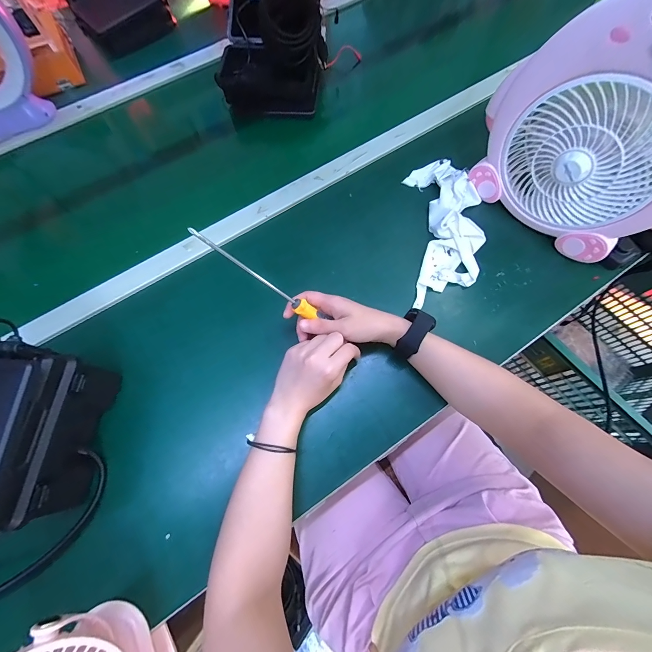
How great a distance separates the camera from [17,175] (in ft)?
2.19

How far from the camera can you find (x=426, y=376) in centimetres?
40.6

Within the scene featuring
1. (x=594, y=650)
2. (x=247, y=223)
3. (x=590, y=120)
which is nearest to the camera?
(x=594, y=650)

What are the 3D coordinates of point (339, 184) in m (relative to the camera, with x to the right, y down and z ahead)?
(0.024, -0.251, 0.540)

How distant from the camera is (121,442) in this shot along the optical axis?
15.60 inches

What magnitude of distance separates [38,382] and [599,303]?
1.36 m

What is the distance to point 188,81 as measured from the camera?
3.329 feet

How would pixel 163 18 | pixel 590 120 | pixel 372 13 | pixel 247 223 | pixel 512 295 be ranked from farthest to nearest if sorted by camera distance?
pixel 372 13 → pixel 163 18 → pixel 247 223 → pixel 512 295 → pixel 590 120

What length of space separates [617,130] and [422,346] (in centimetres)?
31.9

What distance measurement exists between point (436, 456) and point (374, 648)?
266 mm

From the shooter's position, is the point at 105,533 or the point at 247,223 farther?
the point at 247,223

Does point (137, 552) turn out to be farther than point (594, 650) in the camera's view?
Yes

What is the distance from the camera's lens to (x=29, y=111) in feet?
1.94

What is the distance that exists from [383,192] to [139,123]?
38.32 inches

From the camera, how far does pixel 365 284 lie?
1.692 feet

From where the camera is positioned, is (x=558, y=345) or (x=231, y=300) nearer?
(x=231, y=300)

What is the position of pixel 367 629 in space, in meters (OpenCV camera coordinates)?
(0.055, 0.411, 0.411)

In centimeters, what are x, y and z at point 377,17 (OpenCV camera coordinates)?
(17.1, -102.1, 100.6)

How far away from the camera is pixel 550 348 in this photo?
2.502 feet

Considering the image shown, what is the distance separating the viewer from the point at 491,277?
0.47 m

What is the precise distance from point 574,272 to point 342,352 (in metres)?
0.39

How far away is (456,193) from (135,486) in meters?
0.63

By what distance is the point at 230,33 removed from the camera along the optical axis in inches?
23.02
